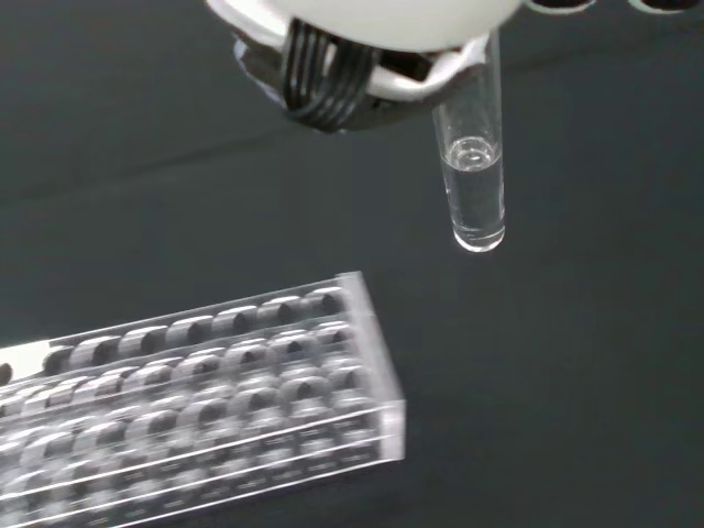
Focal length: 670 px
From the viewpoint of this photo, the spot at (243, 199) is 50.0 cm away.
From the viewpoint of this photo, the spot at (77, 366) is 41.6 cm away.
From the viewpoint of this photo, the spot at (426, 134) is 53.8 cm away.
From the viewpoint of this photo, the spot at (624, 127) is 53.6 cm away.
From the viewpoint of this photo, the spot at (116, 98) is 57.3 cm away.
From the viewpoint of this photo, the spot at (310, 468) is 37.6 cm away.
